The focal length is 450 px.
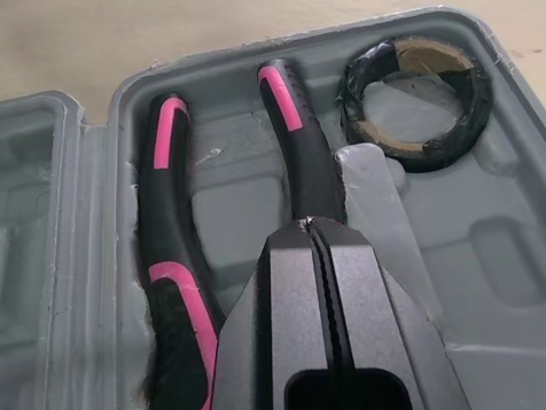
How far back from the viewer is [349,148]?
12.8cm

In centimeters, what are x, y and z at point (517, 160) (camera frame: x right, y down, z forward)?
(6.9, -1.3, 12.7)

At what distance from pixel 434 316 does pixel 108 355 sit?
3.01 inches

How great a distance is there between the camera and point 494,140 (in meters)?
0.130

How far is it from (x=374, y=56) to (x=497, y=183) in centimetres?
5.3

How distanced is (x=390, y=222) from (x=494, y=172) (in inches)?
1.45

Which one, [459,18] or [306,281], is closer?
[306,281]

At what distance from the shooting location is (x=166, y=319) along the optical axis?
0.107 meters

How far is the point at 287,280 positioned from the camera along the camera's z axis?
2.77 inches

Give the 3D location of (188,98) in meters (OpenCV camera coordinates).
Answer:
(-0.028, -0.035, 0.149)

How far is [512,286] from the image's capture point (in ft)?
0.370

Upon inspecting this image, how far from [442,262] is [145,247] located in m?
0.077

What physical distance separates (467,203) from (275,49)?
0.074m

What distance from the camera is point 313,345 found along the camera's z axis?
0.061 meters

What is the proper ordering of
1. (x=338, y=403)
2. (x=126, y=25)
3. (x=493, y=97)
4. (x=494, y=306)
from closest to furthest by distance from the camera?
1. (x=338, y=403)
2. (x=494, y=306)
3. (x=493, y=97)
4. (x=126, y=25)

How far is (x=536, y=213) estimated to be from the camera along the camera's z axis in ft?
0.398

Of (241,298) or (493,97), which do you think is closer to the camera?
(241,298)

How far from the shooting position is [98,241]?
11.9cm

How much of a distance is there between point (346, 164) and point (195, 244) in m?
0.047

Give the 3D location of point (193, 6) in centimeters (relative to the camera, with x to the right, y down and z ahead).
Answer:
(-3.5, -8.8, 19.6)

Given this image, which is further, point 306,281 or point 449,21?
point 449,21

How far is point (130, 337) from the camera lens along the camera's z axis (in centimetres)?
10.7

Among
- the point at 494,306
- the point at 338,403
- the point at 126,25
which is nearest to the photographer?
the point at 338,403
